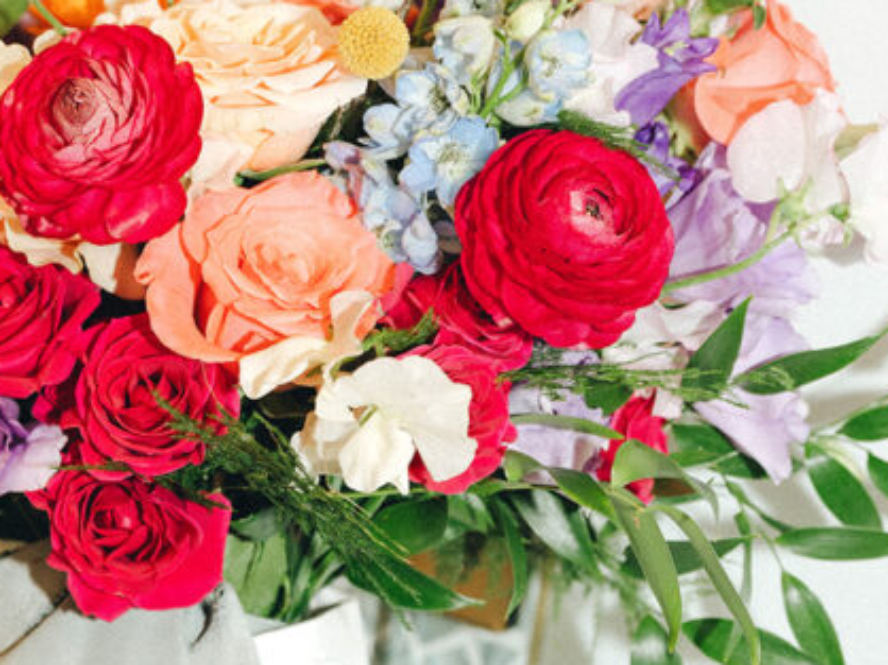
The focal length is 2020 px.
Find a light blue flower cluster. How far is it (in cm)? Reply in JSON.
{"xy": [453, 120], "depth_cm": 56.9}
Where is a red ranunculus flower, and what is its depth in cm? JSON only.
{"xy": [564, 239], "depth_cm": 53.6}
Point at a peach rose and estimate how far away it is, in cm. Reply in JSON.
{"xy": [266, 273], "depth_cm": 55.9}
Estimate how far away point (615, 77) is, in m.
0.58
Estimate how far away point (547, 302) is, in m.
0.54
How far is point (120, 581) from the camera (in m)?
0.60
